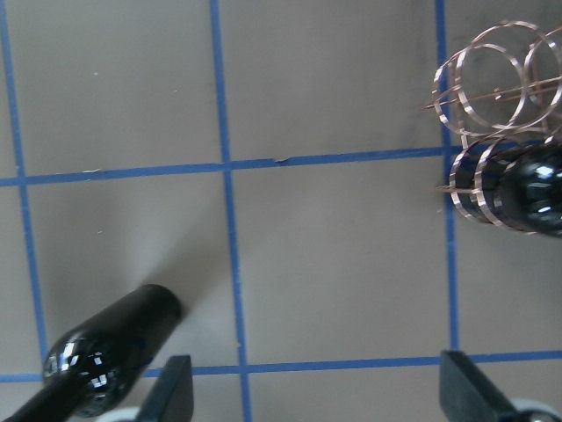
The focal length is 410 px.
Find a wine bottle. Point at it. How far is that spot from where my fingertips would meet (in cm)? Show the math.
Where the fingertips would meet: pixel (313, 361), depth ≈ 16.0 cm
Wine bottle: pixel (94, 364), depth ≈ 29.6 cm
Ahead = object depth - fingertip depth = 29.6 - 16.0 = 13.6 cm
Right of the fingertips ≈ -15.1 cm
Down from the fingertips ≈ 5.4 cm
Distance = sqrt(ahead^2 + right^2 + down^2) = sqrt(13.6^2 + (-15.1)^2 + 5.4^2) = 21.0 cm
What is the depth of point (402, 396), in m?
0.461
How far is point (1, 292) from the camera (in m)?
0.476
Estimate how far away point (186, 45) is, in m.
0.440
